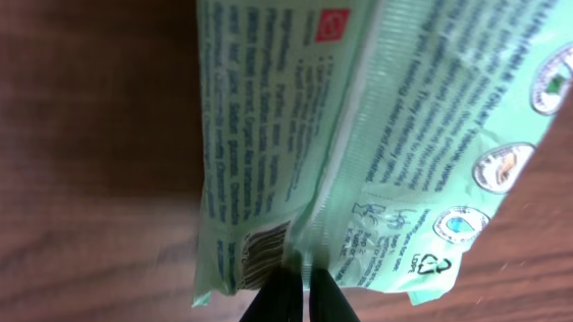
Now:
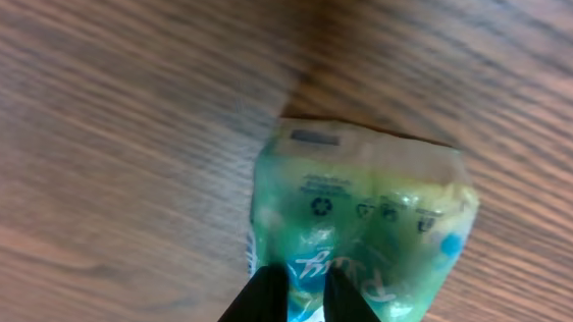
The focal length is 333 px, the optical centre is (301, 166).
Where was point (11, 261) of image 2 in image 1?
out of view
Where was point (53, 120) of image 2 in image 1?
out of view
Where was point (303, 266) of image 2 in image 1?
moved
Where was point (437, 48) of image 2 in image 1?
out of view
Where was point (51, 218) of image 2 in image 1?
out of view
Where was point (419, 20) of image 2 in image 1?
out of view
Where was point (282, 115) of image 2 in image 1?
out of view
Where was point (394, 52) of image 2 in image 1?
out of view
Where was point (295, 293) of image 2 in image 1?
moved
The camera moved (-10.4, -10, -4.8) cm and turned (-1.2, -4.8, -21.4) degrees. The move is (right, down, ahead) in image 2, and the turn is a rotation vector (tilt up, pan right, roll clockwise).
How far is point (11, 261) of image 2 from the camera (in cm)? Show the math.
Match in image 1: out of view, so can't triangulate
Depth ≈ 14.4 cm
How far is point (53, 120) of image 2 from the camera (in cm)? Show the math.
Match in image 1: out of view, so can't triangulate
Depth ≈ 10.5 cm
